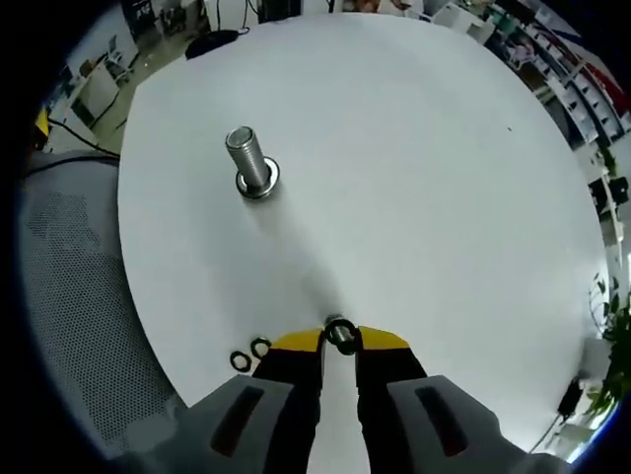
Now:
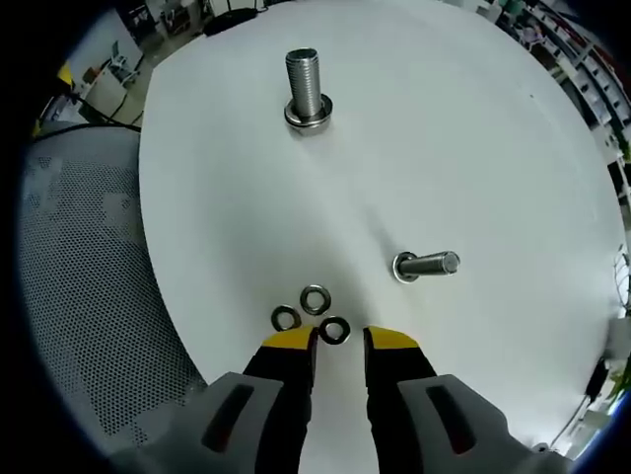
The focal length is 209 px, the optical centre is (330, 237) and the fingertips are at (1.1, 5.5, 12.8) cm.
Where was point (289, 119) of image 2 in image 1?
[239, 188]
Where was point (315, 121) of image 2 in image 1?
[261, 192]
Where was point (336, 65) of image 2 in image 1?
[302, 110]
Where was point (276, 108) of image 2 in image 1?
[231, 171]
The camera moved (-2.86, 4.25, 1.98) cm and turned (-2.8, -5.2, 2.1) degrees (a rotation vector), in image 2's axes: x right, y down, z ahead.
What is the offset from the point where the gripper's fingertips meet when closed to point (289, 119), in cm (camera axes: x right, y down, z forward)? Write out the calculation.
Match in image 1: (239, 188)
Lens distortion: too large to triangulate
Depth by eye ≈ 13.5 cm
Right of the camera ≈ -3.1 cm
Down from the camera ≈ -8.6 cm
Offset = (right, down, depth) − fingertips = (-3.1, -8.6, 13.5) − (1.1, 5.5, 12.8) = (-4.2, -14.1, 0.7) cm
Between the fingers? no
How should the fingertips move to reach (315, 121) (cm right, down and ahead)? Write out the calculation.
Match in image 1: (261, 192)
Lens distortion: too large to triangulate
Depth by eye ≈ 13.3 cm
Right of the camera ≈ -1.1 cm
Down from the camera ≈ -8.2 cm
Offset = (right, down, depth) − fingertips = (-1.1, -8.2, 13.3) − (1.1, 5.5, 12.8) = (-2.2, -13.7, 0.5) cm
Between the fingers? no
